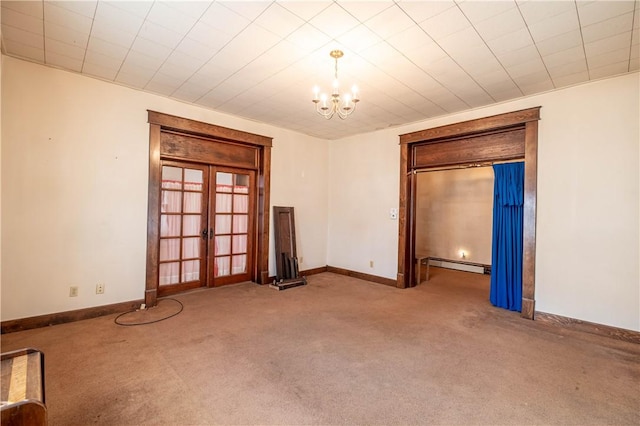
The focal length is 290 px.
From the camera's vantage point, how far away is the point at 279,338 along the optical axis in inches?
121

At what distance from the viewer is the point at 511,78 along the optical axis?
3.36 m

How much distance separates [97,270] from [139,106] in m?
2.20

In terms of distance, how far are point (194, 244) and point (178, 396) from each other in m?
2.91

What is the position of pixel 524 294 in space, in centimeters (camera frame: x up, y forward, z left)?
(-107, 381, -269)

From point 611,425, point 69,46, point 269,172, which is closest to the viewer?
point 611,425

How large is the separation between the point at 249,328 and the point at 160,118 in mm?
3102

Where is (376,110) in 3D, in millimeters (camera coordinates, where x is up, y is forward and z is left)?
(1573, 4438, -867)

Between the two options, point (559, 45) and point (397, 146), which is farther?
point (397, 146)

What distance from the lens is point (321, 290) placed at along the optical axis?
496cm

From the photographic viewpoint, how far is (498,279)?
429 cm

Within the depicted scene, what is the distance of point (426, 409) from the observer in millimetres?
2002

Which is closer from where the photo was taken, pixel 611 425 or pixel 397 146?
pixel 611 425

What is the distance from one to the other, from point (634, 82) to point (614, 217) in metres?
1.48

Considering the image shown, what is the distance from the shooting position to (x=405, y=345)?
2.95 m

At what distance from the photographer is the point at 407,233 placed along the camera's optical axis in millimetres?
5125

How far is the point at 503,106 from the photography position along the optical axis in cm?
407

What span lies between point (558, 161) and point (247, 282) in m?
5.02

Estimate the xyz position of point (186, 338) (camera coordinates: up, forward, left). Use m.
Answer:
(-1.31, 3.03, 1.40)

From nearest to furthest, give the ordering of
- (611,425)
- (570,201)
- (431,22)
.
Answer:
1. (611,425)
2. (431,22)
3. (570,201)

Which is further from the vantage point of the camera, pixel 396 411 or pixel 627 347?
pixel 627 347

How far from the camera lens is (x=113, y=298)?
12.2 ft

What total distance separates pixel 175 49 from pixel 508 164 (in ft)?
15.1
